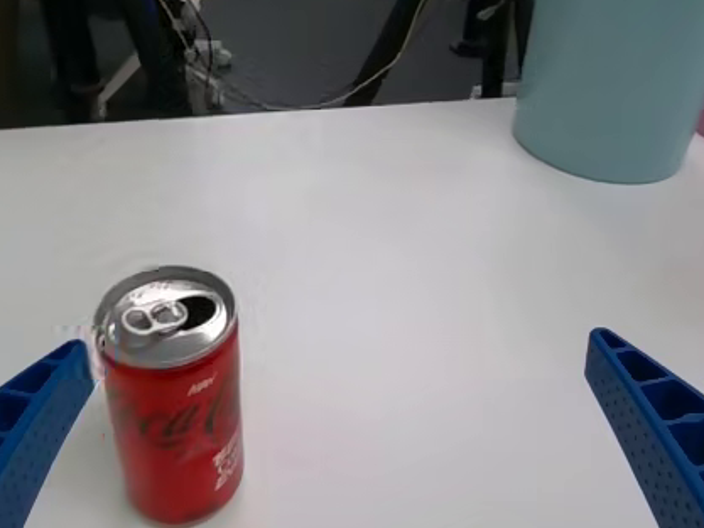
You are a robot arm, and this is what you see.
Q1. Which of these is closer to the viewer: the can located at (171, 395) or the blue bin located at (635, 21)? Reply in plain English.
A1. I'd say the can.

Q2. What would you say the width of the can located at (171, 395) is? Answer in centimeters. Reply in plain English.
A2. Around 5.1 cm across.

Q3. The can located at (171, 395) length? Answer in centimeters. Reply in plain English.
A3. I'd guess 11.0 cm.

